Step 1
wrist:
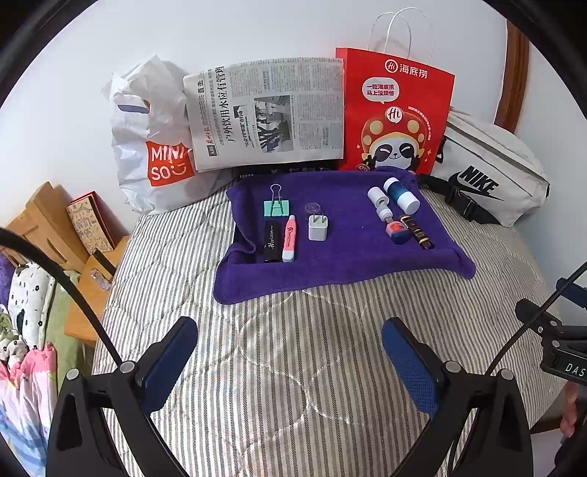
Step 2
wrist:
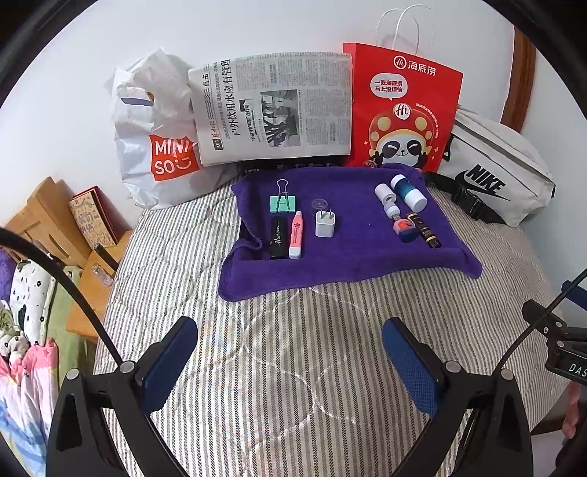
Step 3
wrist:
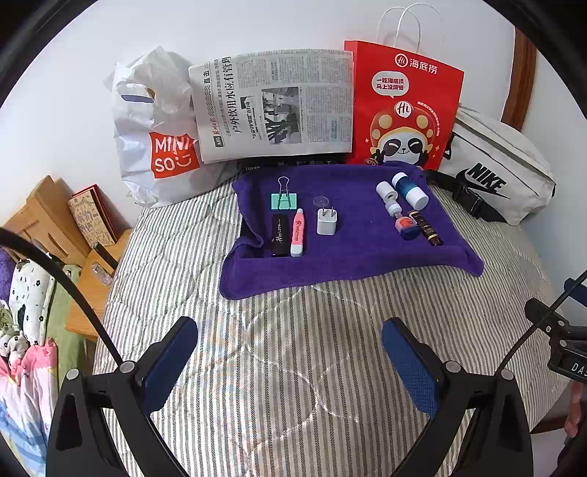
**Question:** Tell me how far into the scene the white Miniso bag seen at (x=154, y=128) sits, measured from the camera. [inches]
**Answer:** I'd estimate 9.4 in.

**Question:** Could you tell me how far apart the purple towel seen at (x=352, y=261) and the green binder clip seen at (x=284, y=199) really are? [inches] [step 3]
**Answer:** It comes to 6.2 in.

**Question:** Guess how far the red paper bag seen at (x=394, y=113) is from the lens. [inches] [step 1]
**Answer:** The red paper bag seen at (x=394, y=113) sits about 12.9 in away.

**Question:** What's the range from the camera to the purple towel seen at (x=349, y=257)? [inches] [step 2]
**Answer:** 10.6 in, roughly.

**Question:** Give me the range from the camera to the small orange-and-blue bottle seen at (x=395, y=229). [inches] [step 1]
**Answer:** Maybe 12.6 in.

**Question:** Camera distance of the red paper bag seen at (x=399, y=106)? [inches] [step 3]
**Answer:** Its depth is about 12.2 in.

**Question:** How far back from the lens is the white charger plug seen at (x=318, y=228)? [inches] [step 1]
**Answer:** Looks like 12.6 in.

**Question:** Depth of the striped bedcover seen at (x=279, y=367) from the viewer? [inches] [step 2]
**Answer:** It's about 9.0 in away.

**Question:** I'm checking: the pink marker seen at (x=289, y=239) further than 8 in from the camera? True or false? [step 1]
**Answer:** True.

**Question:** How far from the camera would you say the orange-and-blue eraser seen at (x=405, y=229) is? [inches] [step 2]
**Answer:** It's roughly 12.2 in from the lens.

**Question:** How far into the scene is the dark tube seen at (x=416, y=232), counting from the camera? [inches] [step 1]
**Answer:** It's 12.9 in away.

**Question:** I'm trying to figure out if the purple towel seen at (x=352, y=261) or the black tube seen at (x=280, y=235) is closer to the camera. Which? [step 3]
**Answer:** The purple towel, it seems.

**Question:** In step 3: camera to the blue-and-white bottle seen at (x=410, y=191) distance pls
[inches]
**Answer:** Around 13.6 in.

